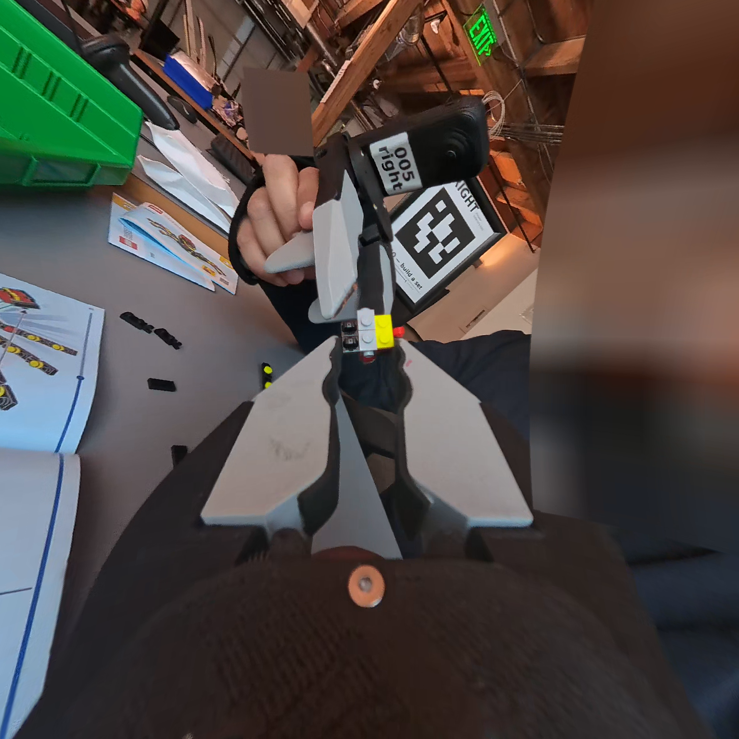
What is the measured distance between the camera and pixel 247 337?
35.3 centimetres

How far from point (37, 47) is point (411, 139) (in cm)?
37.0

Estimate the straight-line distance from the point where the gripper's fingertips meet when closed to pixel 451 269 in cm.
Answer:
74.2

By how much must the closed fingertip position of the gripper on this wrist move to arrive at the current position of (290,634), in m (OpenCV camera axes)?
(-0.011, 0.053, -0.108)

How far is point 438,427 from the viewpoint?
0.085m

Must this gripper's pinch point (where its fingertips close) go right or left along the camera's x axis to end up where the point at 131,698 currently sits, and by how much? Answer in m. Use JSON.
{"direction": "left", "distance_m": 0.030}

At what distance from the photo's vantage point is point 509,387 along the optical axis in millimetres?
381

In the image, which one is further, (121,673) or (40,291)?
(40,291)

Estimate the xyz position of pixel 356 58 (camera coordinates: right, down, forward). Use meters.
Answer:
(-0.117, -2.915, 2.904)

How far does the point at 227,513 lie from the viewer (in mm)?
64

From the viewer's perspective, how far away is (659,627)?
21.6 centimetres

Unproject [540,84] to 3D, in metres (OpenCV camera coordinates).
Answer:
(1.893, -3.153, 3.430)

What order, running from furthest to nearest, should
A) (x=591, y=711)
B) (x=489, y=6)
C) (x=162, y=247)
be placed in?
(x=489, y=6) → (x=162, y=247) → (x=591, y=711)

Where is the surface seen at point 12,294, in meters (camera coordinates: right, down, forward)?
(-0.216, -0.045, 0.187)

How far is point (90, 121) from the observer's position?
31.4 centimetres

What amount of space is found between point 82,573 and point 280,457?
0.399ft

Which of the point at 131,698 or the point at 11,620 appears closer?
the point at 131,698

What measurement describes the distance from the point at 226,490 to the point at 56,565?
0.319 ft

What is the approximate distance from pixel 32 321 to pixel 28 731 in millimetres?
220

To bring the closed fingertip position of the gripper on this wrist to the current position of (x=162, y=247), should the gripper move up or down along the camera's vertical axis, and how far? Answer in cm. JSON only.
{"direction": "up", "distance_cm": 12.4}

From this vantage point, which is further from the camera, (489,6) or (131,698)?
(489,6)

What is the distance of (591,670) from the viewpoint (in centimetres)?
4.1

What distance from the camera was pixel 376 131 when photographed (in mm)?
227

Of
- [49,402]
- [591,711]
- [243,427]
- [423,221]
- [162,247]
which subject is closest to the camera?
[591,711]

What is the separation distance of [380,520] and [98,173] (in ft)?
1.385

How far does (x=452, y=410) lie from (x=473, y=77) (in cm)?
536.5

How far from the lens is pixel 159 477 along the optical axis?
173 millimetres
